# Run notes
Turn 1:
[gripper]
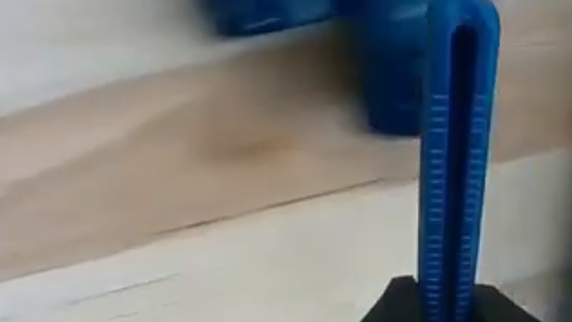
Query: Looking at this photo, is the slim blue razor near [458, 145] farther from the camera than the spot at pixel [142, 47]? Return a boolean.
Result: false
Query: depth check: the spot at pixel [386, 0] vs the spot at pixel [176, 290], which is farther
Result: spot at pixel [176, 290]
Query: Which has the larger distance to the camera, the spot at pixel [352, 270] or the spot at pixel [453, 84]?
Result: spot at pixel [352, 270]
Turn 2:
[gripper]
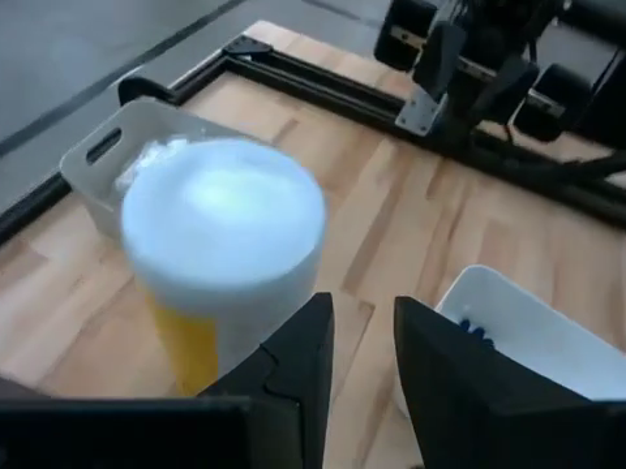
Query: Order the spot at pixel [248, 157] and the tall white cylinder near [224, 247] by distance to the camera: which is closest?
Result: tall white cylinder near [224, 247]
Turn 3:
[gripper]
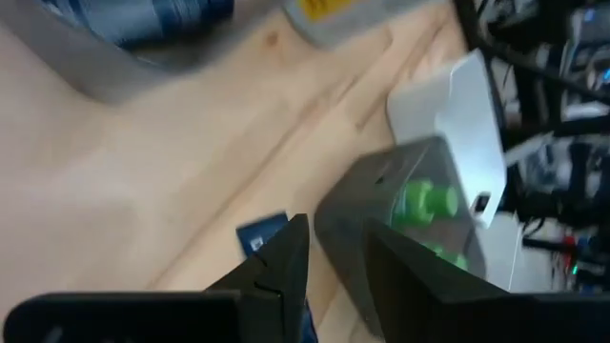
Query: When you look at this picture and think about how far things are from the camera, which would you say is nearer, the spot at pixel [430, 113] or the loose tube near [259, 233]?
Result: loose tube near [259, 233]
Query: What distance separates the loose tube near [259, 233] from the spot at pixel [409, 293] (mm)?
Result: 177
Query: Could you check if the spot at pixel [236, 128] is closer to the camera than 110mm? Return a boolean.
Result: false
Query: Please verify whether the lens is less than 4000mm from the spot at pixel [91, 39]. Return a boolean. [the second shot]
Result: true
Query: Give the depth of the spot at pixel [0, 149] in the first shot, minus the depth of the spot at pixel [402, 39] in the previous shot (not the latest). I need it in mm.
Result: -255
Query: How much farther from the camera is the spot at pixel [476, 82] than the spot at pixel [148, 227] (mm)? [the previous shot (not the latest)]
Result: 178
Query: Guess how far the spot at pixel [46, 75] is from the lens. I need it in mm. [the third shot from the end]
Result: 131
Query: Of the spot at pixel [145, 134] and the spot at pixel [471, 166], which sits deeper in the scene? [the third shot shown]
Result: spot at pixel [471, 166]
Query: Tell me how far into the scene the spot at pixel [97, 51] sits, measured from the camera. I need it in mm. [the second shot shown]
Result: 2244
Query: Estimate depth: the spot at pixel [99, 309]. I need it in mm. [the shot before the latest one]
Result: 400
